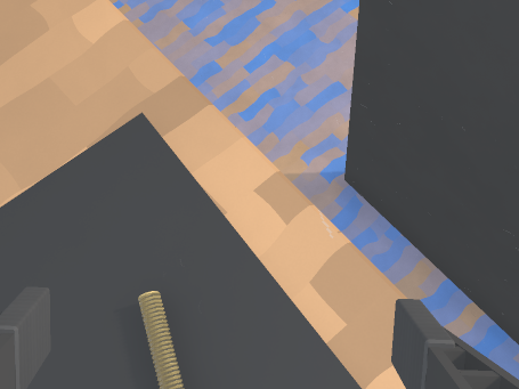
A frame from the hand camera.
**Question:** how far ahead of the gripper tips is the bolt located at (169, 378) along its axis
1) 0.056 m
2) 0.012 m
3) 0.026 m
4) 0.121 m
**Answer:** 1

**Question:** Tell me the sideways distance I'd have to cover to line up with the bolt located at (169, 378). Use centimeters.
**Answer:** Left 1.7 cm.

